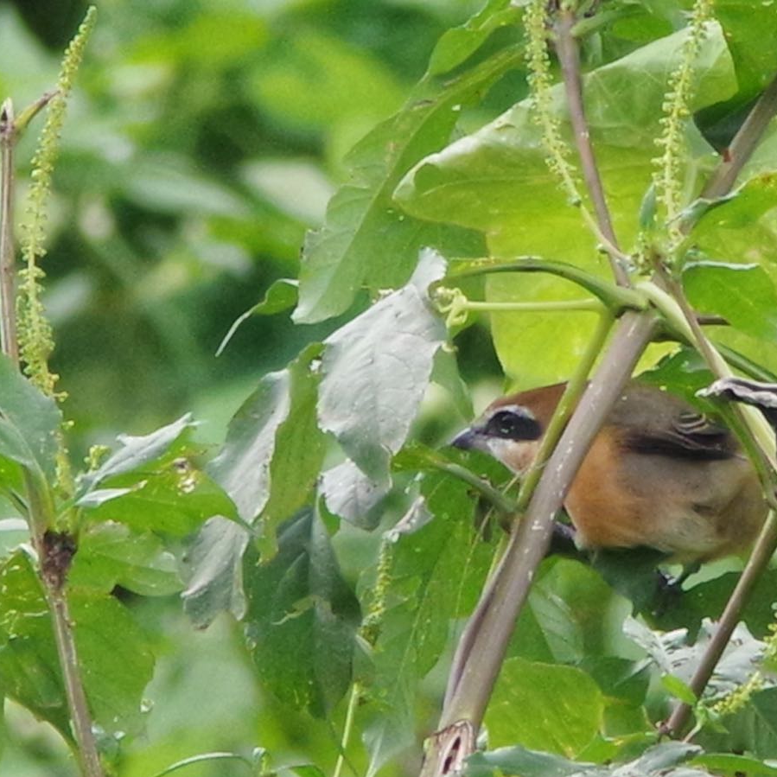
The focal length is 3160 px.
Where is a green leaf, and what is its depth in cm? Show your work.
Location: (538, 204)
Endpoints: (488, 321), (711, 23)
Size in the image = sqrt((711 - 488)^2 + (321 - 23)^2) = 372 px
Actual size ≈ 11.2 cm
Depth = focal length * actual size / size in the image = 3160 * 11.2 / 372 = 95.1 cm
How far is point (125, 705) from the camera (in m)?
0.923
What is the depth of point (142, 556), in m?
0.898
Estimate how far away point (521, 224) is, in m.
0.964
